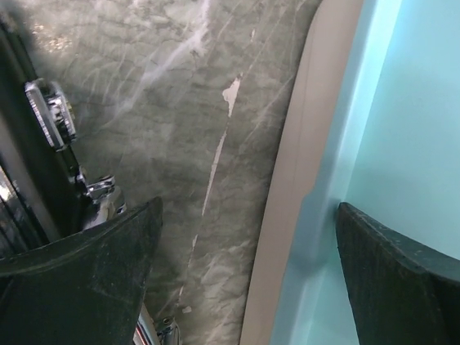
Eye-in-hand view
1. Distance, please: fingertips to the light teal plastic litter box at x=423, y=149. In cm, please. A rough figure will do.
8
